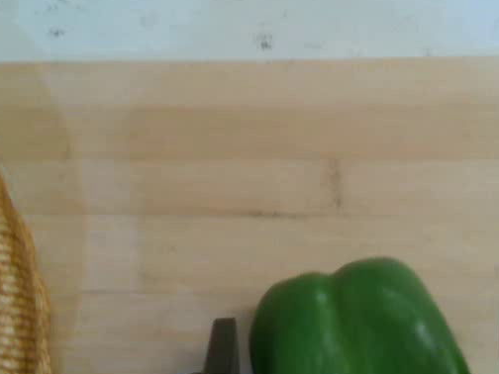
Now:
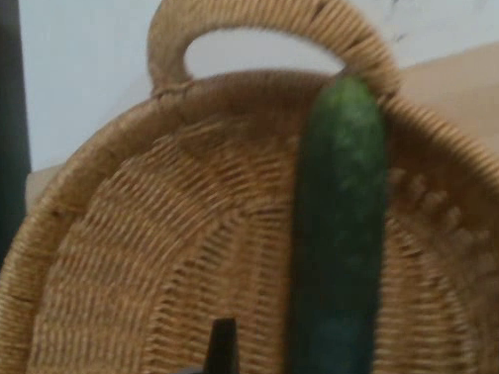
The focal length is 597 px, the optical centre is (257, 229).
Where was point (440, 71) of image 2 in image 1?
[61, 83]
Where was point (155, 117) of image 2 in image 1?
out of view
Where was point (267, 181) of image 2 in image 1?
out of view
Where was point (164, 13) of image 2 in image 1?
out of view
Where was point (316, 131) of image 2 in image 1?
out of view
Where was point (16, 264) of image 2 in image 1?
out of view
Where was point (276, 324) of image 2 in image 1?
out of view
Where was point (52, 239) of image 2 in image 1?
out of view
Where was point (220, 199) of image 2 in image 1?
out of view
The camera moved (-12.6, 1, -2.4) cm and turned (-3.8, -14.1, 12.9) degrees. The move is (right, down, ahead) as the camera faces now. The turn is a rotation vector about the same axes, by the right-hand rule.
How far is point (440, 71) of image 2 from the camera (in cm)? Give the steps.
Match in image 1: (61, 83)
Lens distortion: small
With the camera's turn undone = (61, 83) rotated by (3.8, 14.1, -12.9) degrees = (181, 79)
Parallax in x = 181 - 440 = -259 px
Pixels from centre = 181 - 257 = -76 px
Depth = (focal length * move right - pixels from centre * move ahead) / parallax = (597 * (-12.6) - (-76) * (-2.4)) / (-259) = (-7522.2 - 182.4) / (-259) = -7704.6 / (-259) = 29.7 cm
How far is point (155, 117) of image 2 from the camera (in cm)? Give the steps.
Match in image 1: out of view, so can't triangulate
Depth by eye ~ 27.8 cm
